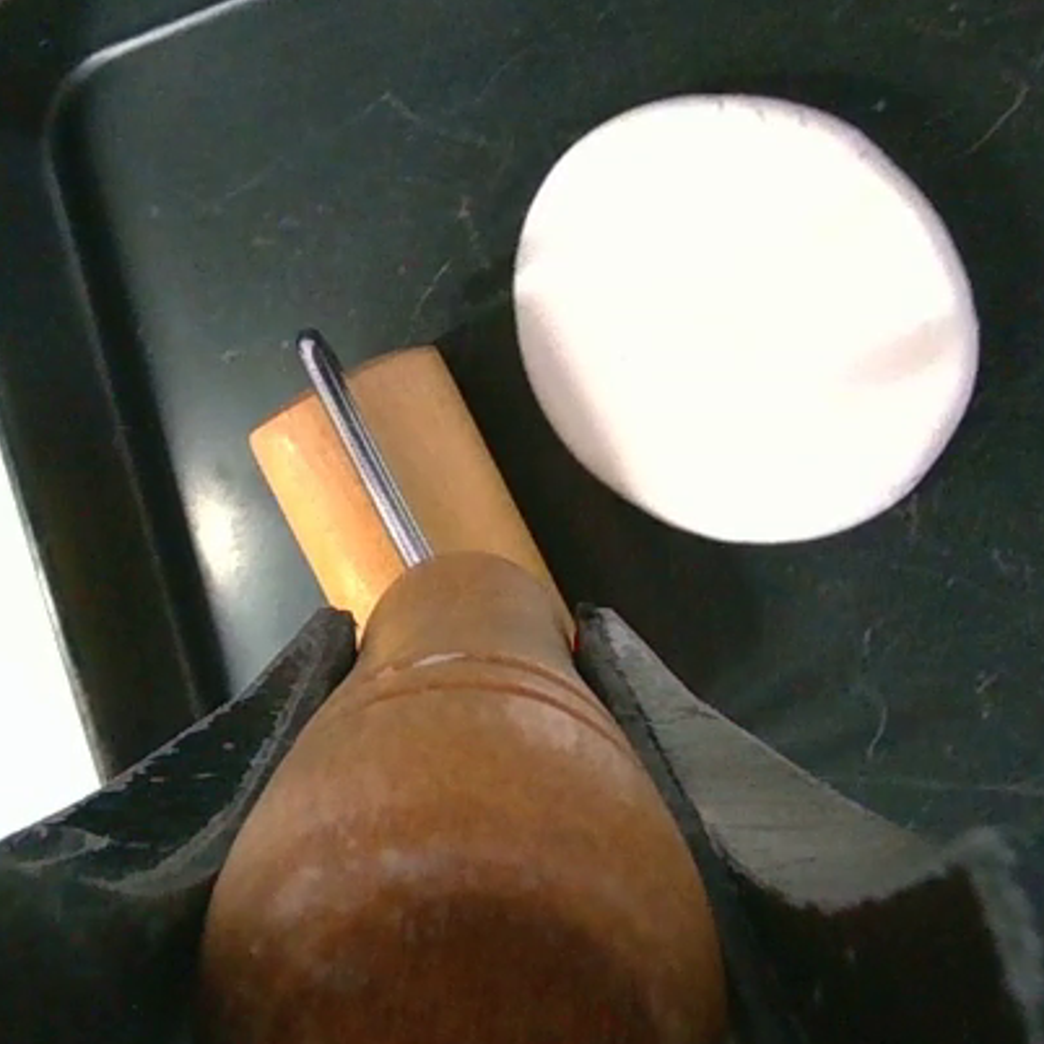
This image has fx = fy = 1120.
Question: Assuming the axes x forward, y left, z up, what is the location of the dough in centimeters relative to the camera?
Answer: (19.4, -4.8, 3.2)

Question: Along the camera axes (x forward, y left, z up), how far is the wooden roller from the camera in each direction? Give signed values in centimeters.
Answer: (18.0, 1.4, 0.3)

